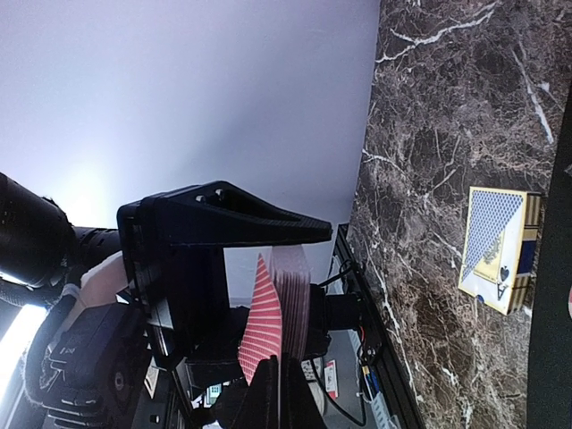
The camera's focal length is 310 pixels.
Question: The deck at <293, 299> is it farther from camera than the surface at <146, 116>? Return a boolean.
Answer: false

Question: closest to cam between the surface at <415, 110> and the surface at <333, 416>?
Answer: the surface at <415, 110>

Question: How far away does the surface at <345, 156> sit from the point where this was shot? [cm] Spell it out.
Answer: fifty-eight centimetres

Question: What's the range from the camera to the surface at <59, 132>? [cm] Spell it out.
Answer: fifty-one centimetres

Question: The surface at <204, 352> — depth? [cm] Spell it out.
Answer: sixteen centimetres

